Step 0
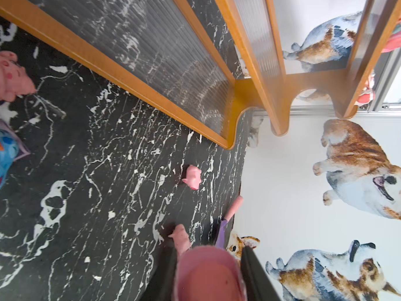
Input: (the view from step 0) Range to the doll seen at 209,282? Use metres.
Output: approximately 0.075 metres
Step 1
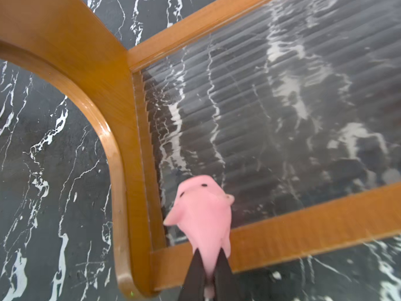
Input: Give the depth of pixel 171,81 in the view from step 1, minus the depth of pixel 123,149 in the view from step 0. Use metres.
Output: -0.089 metres
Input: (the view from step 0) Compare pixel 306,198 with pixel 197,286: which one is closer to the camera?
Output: pixel 197,286
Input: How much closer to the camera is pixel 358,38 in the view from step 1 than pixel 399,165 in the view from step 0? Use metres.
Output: 0.453 metres
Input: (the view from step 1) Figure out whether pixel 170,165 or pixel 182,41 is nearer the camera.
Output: pixel 170,165
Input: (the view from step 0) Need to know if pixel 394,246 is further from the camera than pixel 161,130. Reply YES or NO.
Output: YES
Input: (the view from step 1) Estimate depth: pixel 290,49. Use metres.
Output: approximately 0.147 metres
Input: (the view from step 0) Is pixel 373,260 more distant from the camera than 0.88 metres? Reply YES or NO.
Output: NO
